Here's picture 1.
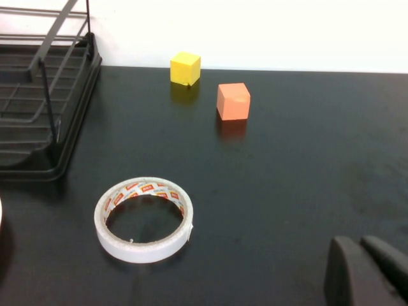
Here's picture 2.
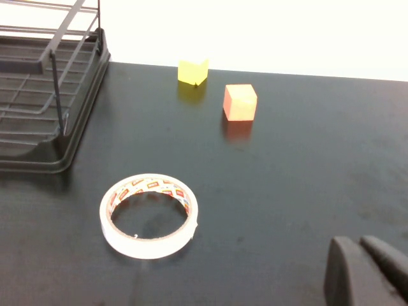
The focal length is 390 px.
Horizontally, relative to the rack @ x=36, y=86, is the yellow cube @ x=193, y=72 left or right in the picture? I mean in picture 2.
right
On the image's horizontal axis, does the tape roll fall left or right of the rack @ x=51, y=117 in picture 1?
right
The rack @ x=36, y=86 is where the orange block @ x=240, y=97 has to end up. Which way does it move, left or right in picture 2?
left
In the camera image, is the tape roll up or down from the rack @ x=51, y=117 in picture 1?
down
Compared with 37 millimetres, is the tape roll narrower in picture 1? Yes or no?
no
